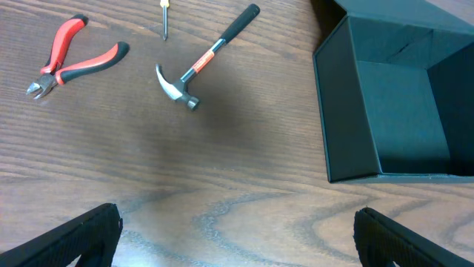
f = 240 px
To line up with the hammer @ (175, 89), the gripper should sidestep left.
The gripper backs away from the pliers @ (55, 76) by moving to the right.
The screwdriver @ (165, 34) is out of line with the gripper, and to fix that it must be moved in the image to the right.
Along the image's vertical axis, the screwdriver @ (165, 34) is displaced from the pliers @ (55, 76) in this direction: up.
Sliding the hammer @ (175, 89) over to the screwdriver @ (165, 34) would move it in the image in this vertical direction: up.
